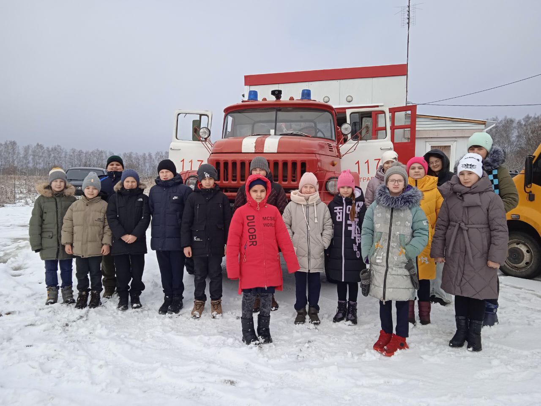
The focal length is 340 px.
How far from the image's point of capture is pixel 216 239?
4.10 meters

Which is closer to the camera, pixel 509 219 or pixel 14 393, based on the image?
pixel 14 393

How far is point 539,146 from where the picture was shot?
572cm

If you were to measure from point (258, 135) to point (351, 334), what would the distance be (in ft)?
10.2

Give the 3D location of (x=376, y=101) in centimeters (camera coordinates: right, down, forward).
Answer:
(256, -244, 829)

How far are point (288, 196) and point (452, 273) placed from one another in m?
2.18

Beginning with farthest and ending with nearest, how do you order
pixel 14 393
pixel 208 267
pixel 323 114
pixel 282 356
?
pixel 323 114 → pixel 208 267 → pixel 282 356 → pixel 14 393

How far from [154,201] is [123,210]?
1.34 feet

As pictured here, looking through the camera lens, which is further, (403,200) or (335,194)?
(335,194)

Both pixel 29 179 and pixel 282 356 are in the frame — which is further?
pixel 29 179

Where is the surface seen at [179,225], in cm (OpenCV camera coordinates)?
(-113, 28, 429)

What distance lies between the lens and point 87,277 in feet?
14.5

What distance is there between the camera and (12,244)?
7652 mm

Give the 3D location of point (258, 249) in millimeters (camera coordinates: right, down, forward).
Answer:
(-118, 469, 3494)

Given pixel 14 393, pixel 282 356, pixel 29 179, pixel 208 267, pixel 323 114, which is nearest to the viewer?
pixel 14 393

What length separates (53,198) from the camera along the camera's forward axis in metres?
4.48

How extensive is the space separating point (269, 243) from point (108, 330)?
195cm

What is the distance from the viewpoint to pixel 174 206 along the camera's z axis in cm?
429

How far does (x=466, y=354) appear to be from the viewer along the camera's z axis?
3.18 meters

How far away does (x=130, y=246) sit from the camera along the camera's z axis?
4332mm

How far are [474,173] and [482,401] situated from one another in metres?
1.92

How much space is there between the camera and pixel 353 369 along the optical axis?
290cm

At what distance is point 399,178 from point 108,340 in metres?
3.26
